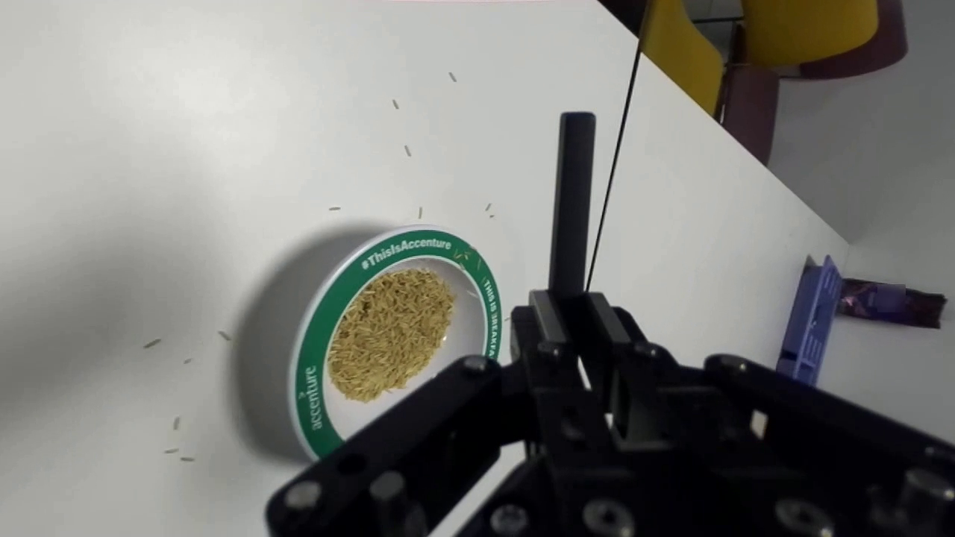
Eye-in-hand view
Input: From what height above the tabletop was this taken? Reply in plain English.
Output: The camera is at 297 millimetres.
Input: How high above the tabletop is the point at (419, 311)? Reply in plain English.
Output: It's 25 millimetres up.
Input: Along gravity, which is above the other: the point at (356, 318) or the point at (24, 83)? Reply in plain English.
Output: It's the point at (356, 318).
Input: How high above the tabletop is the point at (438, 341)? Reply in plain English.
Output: Its height is 21 millimetres.
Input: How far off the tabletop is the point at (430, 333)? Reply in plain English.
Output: Its height is 23 millimetres.
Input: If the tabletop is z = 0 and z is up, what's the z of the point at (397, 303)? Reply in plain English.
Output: It's 25 millimetres up.
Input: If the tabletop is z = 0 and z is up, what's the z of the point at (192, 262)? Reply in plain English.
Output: Its height is 0 millimetres.
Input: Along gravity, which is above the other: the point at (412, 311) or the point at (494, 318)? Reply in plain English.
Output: The point at (494, 318) is higher.
